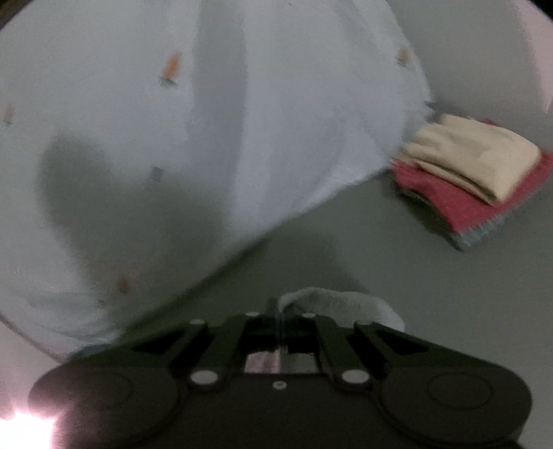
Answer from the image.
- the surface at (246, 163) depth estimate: 53.1cm
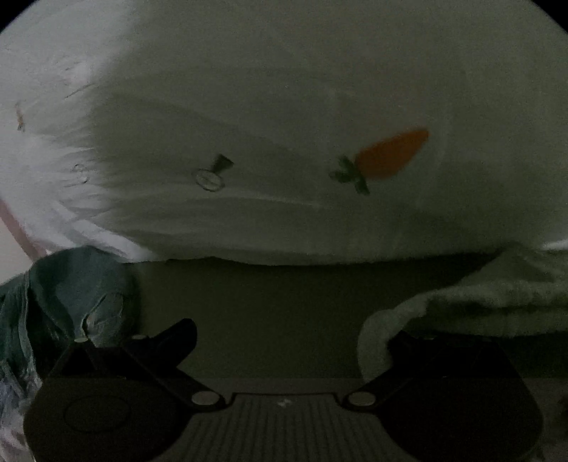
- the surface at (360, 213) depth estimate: 22.6cm
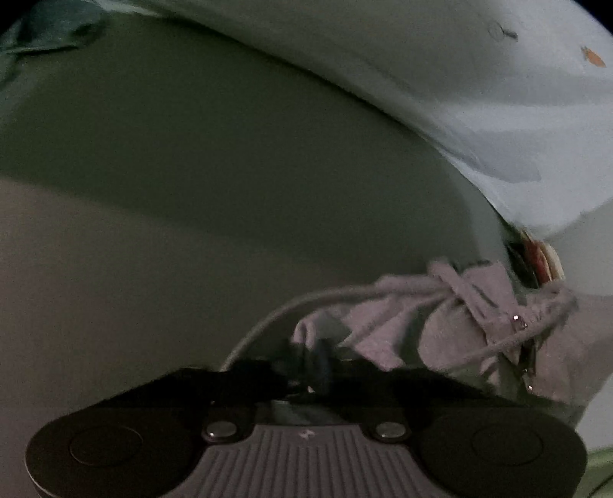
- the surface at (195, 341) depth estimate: 18.9cm
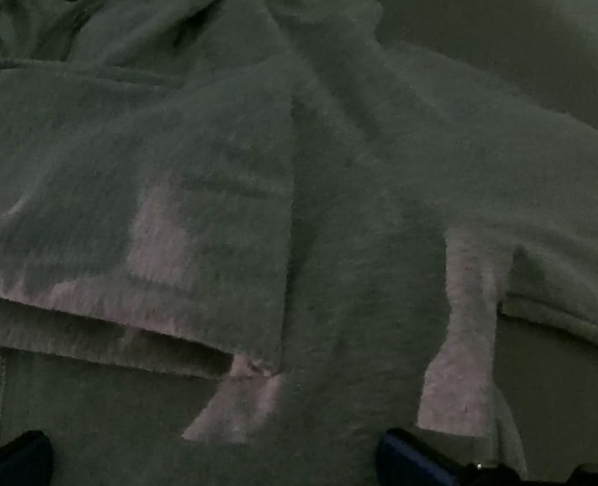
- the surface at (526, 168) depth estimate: 21.9cm
